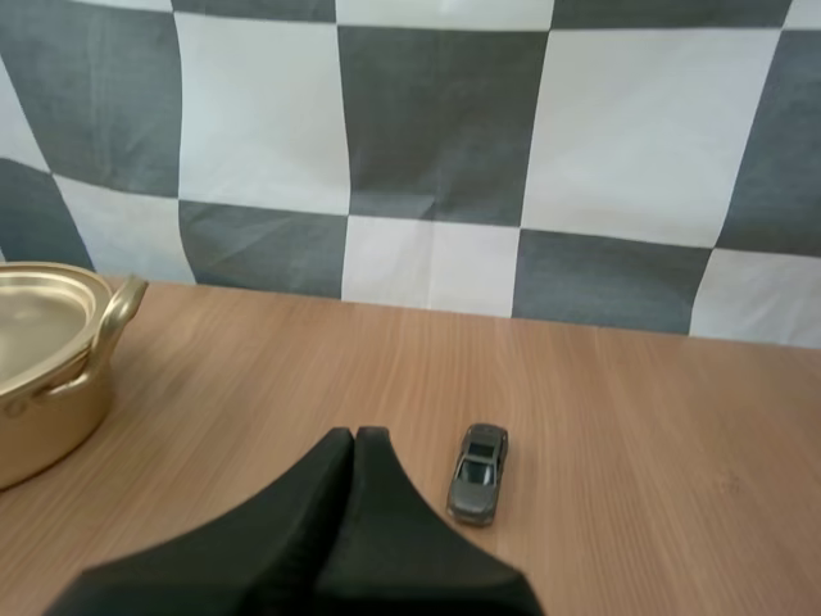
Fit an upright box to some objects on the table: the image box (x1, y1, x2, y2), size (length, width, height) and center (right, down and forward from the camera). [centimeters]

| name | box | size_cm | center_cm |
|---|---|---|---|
| gray toy car | [448, 424, 508, 525] | [5.7, 2.5, 2.2] | [3.8, 9.4, 27.6] |

